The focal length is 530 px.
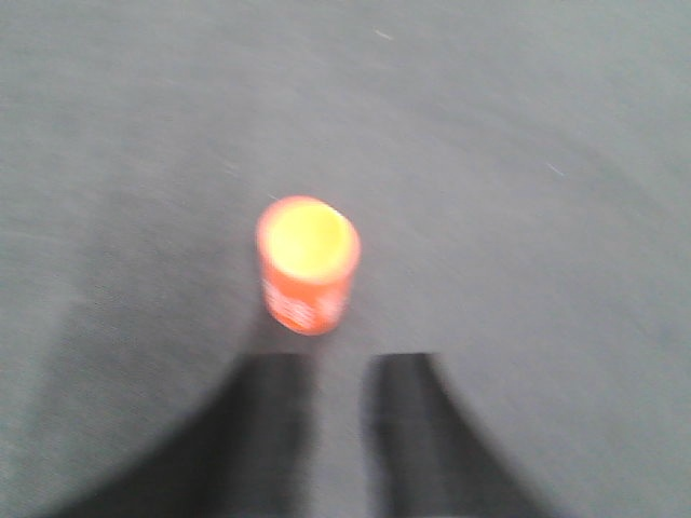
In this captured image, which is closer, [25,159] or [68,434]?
[68,434]

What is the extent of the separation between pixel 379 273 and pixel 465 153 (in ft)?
0.389

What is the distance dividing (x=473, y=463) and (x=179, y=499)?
41 millimetres

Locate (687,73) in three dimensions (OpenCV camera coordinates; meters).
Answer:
(0.289, -0.132, 0.438)

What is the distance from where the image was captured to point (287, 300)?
0.917ft

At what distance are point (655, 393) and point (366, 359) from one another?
17.1 centimetres

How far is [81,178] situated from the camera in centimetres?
36.2

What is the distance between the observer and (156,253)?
33.9 centimetres

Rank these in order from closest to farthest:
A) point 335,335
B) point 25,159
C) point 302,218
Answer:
1. point 302,218
2. point 335,335
3. point 25,159

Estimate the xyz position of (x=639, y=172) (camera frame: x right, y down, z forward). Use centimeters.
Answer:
(22.2, -4.6, 38.9)

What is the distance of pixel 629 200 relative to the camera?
1.239ft

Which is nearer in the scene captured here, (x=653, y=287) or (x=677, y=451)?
(x=677, y=451)

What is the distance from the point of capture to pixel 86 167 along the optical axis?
1.204 ft

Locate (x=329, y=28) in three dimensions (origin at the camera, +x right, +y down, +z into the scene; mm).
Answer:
(-3, -171, 441)

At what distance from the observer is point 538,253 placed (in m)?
0.355

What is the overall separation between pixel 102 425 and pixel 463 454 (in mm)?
264

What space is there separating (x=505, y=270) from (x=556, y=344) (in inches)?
2.13

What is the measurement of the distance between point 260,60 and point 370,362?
250mm

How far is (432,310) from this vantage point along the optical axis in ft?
1.085

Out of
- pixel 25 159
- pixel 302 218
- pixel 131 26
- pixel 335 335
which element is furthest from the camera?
pixel 131 26

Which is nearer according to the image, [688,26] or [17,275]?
[17,275]

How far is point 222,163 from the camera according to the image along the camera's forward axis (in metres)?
0.373

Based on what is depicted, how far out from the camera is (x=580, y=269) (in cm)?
35.1
